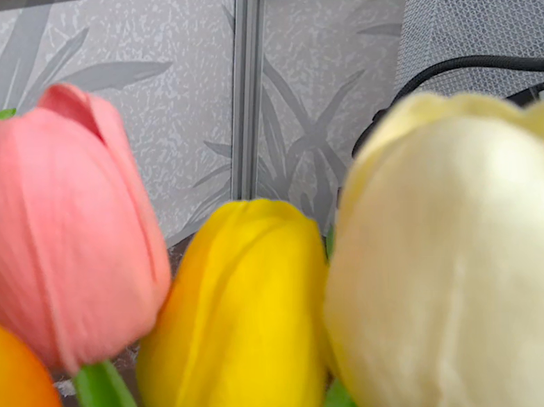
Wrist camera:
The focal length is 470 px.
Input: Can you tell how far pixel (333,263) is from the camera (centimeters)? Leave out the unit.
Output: 7.9
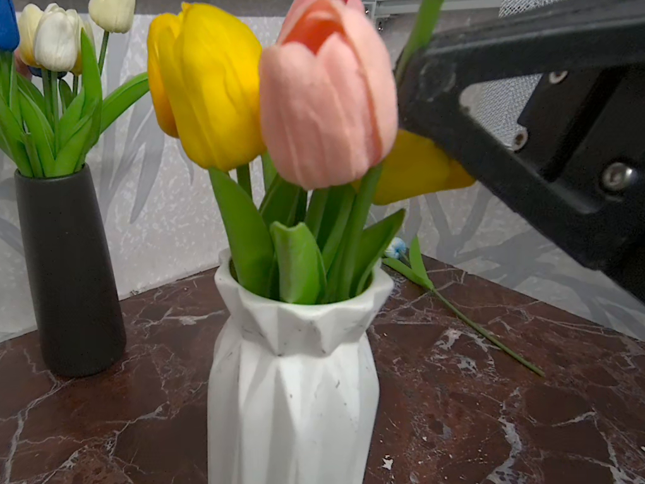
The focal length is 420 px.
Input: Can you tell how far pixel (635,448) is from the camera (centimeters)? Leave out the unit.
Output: 46.3
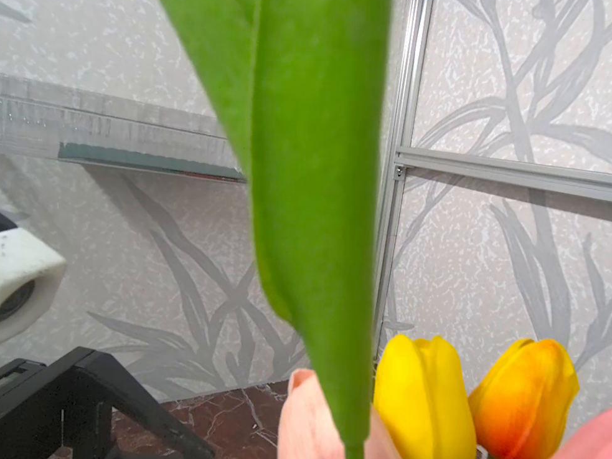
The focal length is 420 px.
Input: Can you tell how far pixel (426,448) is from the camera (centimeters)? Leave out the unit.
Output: 11.5
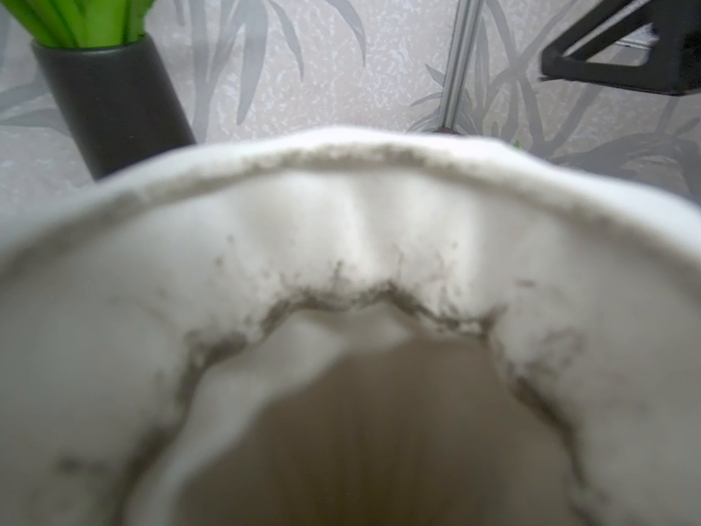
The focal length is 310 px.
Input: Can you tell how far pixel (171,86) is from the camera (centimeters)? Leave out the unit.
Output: 25.0
